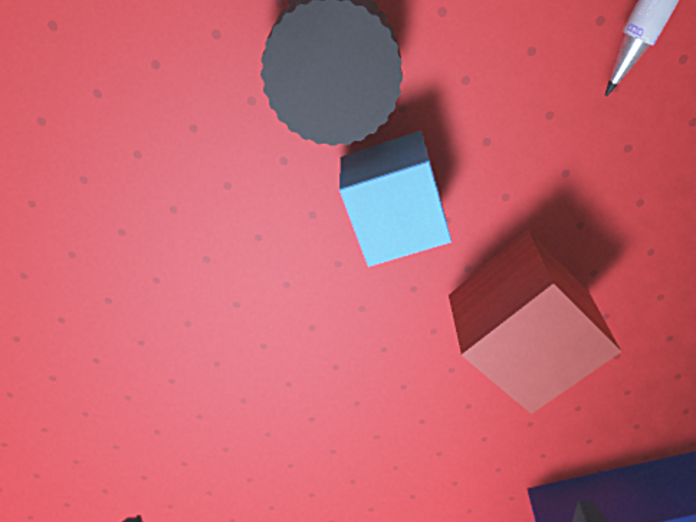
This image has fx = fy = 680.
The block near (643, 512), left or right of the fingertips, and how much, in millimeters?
About 127 mm right.

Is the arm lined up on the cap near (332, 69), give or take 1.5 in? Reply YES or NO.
NO

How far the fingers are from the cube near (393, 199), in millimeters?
Distance is 112 mm.

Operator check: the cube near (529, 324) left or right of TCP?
Hmm, right.

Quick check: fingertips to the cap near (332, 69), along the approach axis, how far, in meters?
Looks like 0.117 m.

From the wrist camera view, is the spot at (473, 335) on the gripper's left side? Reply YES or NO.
NO

